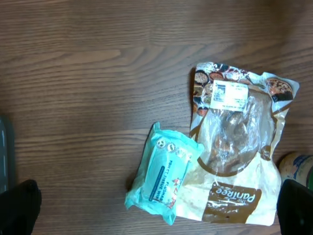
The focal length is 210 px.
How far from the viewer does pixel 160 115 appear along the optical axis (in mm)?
321

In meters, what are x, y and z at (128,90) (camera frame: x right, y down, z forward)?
(-0.042, -0.041, 0.319)

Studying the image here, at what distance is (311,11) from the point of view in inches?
13.82

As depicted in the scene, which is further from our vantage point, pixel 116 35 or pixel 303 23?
pixel 303 23

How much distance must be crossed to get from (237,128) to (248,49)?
13.0 cm

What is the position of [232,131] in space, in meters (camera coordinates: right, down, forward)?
(0.107, 0.020, 0.305)

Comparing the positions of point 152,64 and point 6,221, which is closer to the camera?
point 6,221

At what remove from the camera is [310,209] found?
76 millimetres

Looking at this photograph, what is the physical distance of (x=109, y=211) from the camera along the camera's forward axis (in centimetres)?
30.7

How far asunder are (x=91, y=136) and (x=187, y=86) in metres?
0.163

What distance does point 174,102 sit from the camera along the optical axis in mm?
324

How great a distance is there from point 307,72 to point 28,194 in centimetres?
40.5

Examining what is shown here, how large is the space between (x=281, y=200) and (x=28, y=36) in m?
0.365

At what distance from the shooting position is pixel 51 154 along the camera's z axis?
0.304 meters

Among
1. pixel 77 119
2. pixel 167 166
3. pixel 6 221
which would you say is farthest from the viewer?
pixel 77 119

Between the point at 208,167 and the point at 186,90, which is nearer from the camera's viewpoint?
the point at 208,167

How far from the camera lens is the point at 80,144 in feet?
1.011

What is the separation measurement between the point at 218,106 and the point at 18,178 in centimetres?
30.9

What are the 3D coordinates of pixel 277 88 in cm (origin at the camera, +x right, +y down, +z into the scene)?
(17.5, -4.2, 31.5)

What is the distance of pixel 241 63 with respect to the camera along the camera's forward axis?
0.336 meters

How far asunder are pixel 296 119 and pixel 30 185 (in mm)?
374

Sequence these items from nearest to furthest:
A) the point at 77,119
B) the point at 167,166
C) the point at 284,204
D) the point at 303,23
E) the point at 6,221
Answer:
the point at 6,221 → the point at 284,204 → the point at 167,166 → the point at 77,119 → the point at 303,23

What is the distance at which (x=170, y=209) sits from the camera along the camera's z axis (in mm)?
284
